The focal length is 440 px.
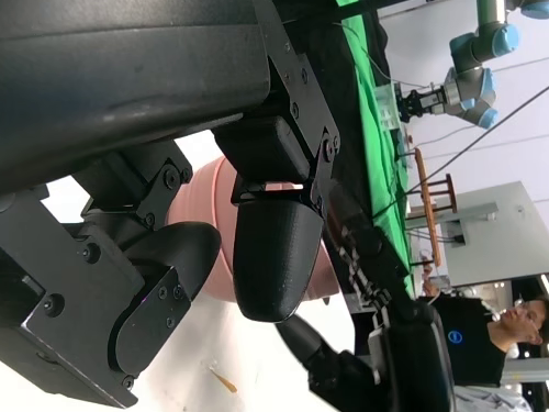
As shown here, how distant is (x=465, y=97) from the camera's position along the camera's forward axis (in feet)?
4.552

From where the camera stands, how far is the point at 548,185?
2.376 metres

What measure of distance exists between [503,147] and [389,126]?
1.474 metres

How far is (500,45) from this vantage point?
131.5cm

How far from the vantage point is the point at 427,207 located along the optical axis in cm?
128.7

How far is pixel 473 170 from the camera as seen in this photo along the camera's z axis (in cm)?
240.1

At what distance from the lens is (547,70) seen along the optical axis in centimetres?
207.7

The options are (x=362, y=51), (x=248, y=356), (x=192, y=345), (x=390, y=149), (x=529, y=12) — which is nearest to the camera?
(x=192, y=345)

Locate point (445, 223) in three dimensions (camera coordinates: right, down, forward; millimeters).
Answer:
(719, 74, 1824)

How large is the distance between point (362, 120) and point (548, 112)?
172.6cm

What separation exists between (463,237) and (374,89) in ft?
2.936

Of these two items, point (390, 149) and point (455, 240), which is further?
point (455, 240)

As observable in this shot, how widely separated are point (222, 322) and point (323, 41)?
673 mm

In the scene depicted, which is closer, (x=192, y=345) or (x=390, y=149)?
(x=192, y=345)

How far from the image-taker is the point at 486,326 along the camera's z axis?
164.6 centimetres

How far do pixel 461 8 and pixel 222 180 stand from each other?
1.900m

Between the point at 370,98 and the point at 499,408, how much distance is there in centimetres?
156.7

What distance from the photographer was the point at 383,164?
1085 mm

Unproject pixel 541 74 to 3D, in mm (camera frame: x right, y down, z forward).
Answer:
(1293, -638, 2087)

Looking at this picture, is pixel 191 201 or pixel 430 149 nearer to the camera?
pixel 191 201

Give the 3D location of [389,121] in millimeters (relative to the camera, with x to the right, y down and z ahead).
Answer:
(305, -225, 1159)

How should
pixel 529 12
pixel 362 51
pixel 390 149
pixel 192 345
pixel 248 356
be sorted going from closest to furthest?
1. pixel 192 345
2. pixel 248 356
3. pixel 362 51
4. pixel 390 149
5. pixel 529 12

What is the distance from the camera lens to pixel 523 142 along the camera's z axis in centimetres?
228.0
